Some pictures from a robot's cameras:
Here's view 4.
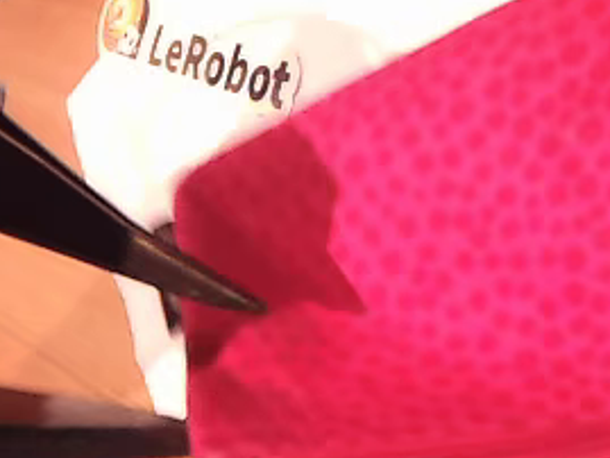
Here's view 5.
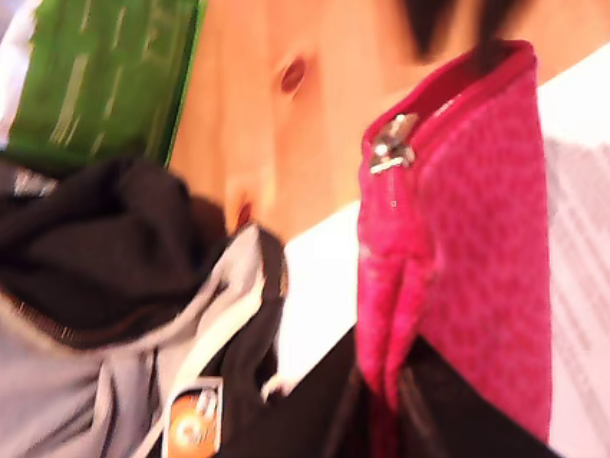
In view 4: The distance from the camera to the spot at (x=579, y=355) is 25.0cm.
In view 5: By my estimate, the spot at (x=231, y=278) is 44.3cm from the camera.
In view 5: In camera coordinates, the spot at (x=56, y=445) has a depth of 40.9cm.
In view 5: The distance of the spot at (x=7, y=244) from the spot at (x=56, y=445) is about 13.0cm.
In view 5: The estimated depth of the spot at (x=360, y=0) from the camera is 45.7cm.
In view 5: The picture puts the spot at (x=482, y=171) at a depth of 15.8cm.
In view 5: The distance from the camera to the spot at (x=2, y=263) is 44.3cm.
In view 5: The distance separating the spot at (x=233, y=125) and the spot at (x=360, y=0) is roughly 13.6cm.
